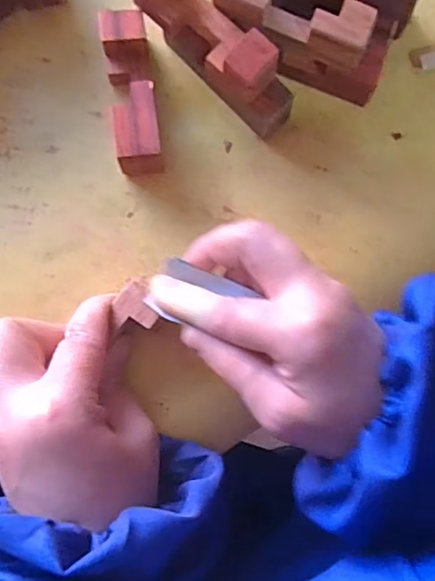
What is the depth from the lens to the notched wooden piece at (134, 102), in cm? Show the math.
Edge pixels: (120, 9), (143, 174)
Real size across the line of sight ≈ 8.4 cm
Size in the image = sqrt((143 - 120)^2 + (174 - 9)^2) = 167 px
Focal length ≈ 540 px
Distance = focal length * real size / size in the image = 540 * 8.4 / 167 = 27.2 cm
